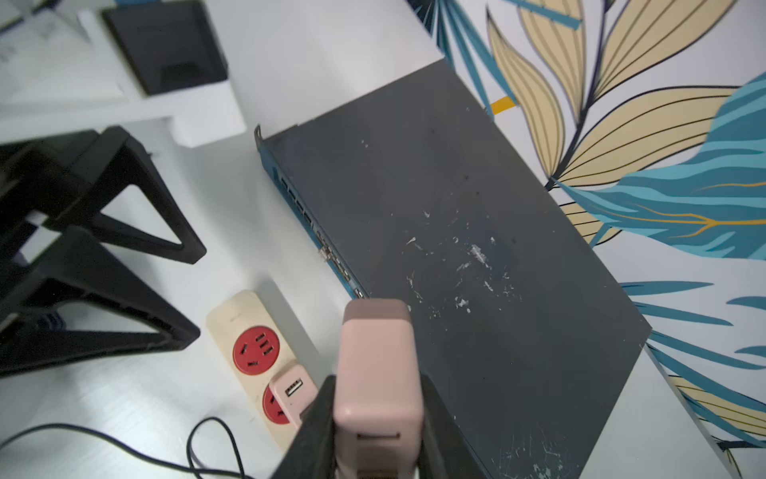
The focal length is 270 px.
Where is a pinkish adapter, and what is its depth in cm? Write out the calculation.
Position in the image: (379, 394)
Edge pixels: (335, 388), (421, 388)
Apparent size = 421 - 335 = 86 px
Actual size ≈ 2.5 cm
Depth = focal length · actual size / apparent size = 270 · 2.5 / 86 = 7.8 cm
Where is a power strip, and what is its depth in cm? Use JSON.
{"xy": [259, 355], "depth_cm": 23.1}
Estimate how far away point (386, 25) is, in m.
0.43
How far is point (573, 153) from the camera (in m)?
0.39
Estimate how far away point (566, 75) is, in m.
0.35
